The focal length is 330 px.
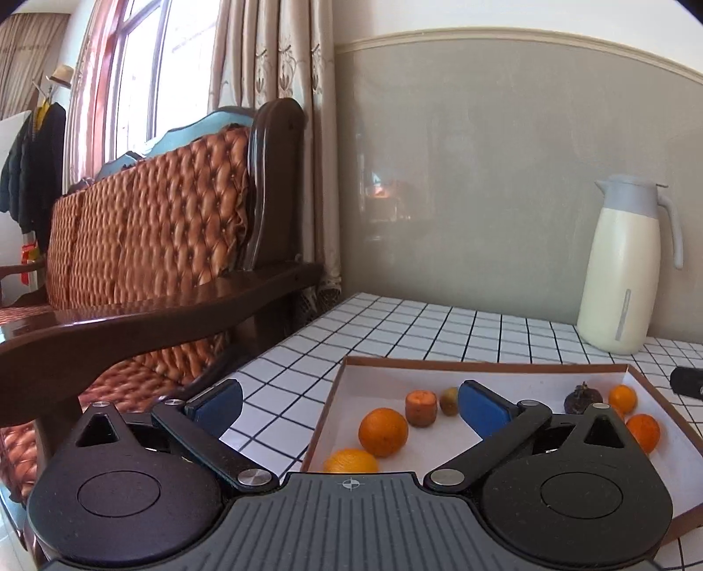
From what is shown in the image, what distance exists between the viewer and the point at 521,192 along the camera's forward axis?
0.514 meters

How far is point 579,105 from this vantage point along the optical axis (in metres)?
0.406

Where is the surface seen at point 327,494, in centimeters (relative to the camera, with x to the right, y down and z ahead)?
(-0.4, 3.7, 5.6)

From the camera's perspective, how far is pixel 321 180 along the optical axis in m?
0.626

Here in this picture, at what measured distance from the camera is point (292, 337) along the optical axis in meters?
0.469

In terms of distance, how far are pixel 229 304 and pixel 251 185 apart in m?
0.245

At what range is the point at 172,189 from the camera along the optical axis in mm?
626

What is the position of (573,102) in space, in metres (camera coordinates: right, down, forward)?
(0.407, -0.366, 0.410)

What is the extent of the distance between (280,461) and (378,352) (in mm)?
220

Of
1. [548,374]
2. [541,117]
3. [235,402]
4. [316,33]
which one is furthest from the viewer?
[316,33]

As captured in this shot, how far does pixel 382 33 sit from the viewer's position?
0.537 meters

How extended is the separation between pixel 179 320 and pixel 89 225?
0.942m

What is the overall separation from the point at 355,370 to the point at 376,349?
0.127 meters

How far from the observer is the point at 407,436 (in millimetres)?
241

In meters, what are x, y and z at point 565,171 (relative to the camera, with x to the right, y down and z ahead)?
(0.386, -0.237, 0.463)

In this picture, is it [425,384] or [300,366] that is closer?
[425,384]

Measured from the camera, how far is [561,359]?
38.5 cm

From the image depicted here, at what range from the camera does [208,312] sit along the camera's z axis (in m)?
0.394

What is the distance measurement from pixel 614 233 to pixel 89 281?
1336 millimetres

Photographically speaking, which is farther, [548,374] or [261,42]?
[261,42]

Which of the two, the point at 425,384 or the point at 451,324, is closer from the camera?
the point at 425,384

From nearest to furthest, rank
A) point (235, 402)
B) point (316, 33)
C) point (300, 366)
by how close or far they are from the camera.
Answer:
1. point (235, 402)
2. point (300, 366)
3. point (316, 33)

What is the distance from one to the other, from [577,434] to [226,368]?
52.7 cm
